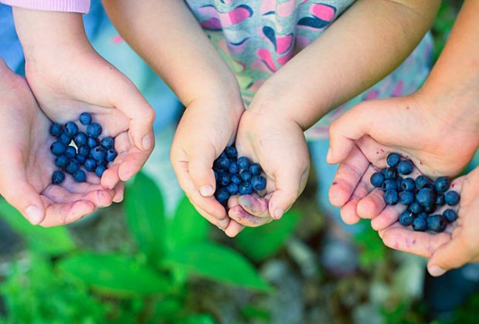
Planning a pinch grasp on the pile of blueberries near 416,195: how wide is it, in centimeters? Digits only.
4.4
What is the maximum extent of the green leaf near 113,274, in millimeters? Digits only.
111
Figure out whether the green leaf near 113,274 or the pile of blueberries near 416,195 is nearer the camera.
pile of blueberries
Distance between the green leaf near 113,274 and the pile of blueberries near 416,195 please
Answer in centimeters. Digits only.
33.6
